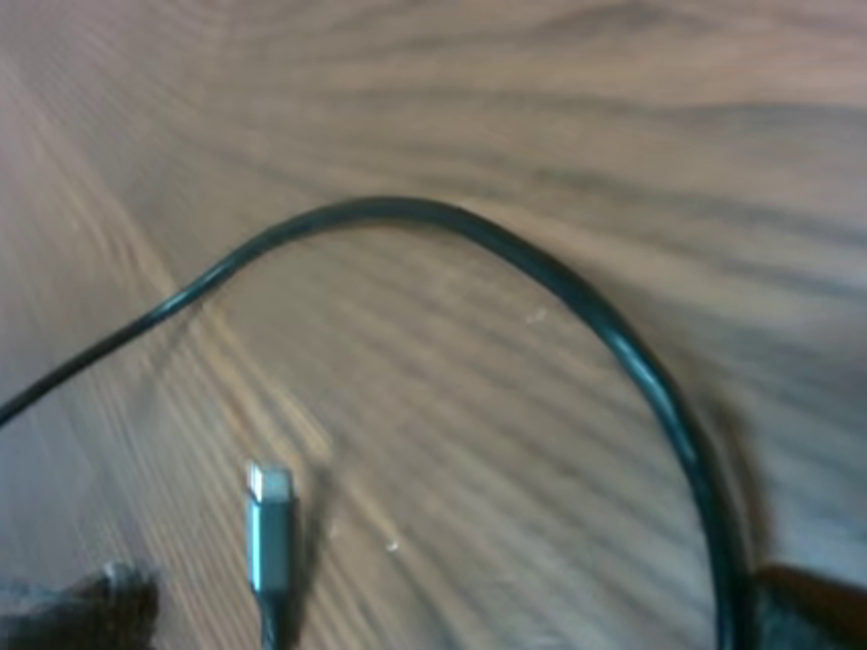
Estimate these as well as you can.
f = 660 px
Q1. How far must the end effector move forward until its tips are level with the plug at (264, 531)? Answer in inches. Number only.
A1. 2.3

Q2. left or right of the gripper, the plug at (264, 531)?
A2. left

